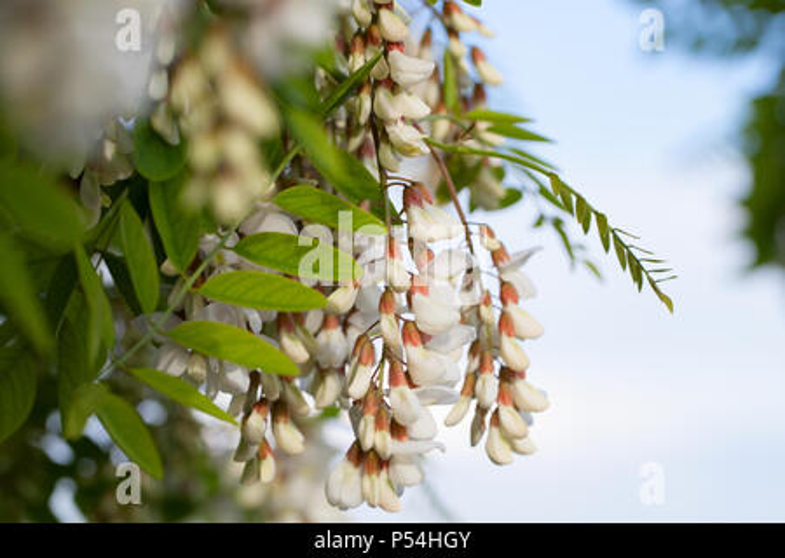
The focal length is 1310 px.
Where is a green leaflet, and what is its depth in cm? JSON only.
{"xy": [232, 346], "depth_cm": 35.6}
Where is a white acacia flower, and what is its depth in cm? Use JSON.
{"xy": [402, 396], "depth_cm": 39.8}
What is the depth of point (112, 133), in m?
0.358
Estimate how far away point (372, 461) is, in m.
0.407
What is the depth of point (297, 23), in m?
0.247
